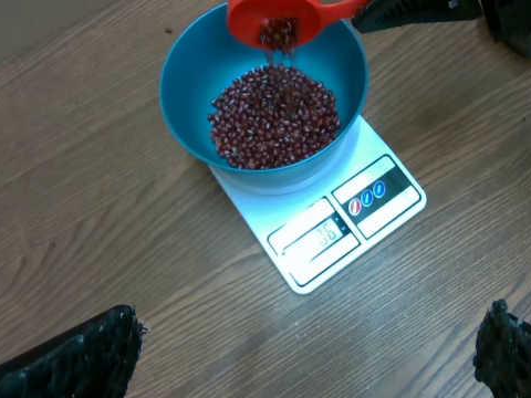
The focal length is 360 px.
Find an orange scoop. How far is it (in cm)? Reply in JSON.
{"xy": [245, 31], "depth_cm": 26.0}
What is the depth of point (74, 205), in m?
0.372
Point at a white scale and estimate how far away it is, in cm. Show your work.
Position in the image: (319, 217)
Edge pixels: (255, 233), (385, 144)
Size in the image = √((385 - 255)² + (233 - 144)²) = 158 px
Actual size ≈ 15.1 cm
Depth = focal length · actual size / size in the image = 360 · 15.1 / 158 = 34.4 cm
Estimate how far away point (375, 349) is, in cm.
31.3
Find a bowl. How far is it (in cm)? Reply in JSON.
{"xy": [208, 60], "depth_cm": 33.0}
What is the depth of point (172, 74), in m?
0.297
